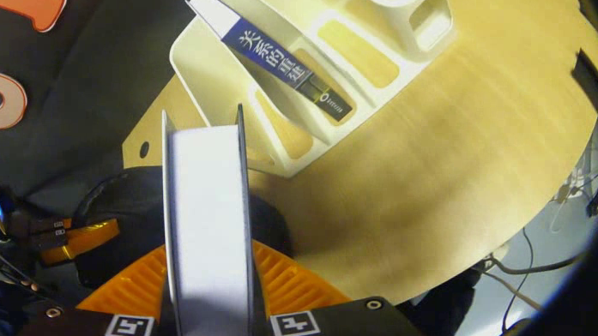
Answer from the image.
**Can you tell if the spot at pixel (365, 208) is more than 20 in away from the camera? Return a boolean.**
false

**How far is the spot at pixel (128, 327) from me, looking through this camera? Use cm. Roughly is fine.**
about 6 cm

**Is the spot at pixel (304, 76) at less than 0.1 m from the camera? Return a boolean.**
false

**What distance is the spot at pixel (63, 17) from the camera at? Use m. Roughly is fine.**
about 0.32 m

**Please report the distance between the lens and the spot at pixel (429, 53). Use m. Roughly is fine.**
about 0.33 m

